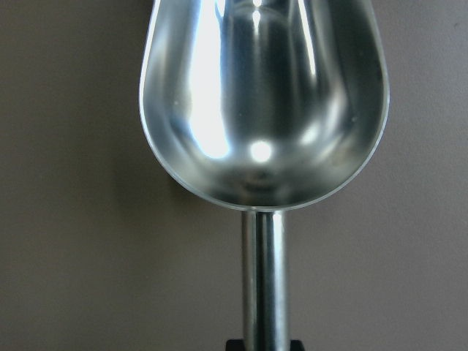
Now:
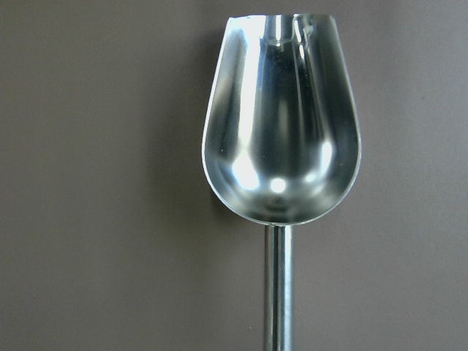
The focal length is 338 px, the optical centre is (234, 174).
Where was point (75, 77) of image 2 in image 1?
out of view
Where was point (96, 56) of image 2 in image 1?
out of view
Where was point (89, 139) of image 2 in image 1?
out of view
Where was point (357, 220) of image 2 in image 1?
[368, 196]
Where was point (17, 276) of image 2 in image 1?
out of view
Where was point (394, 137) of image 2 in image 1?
[417, 80]
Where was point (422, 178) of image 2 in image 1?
[453, 135]
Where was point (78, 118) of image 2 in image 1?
out of view
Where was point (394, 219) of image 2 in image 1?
[417, 193]
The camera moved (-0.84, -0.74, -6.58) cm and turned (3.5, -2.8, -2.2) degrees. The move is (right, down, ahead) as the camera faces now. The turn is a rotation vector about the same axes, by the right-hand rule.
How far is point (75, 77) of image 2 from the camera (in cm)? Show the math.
In image 1: out of view, so can't triangulate
Depth: about 24.9 cm
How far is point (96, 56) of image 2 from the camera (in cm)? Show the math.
In image 1: out of view, so can't triangulate
Depth: about 24.6 cm
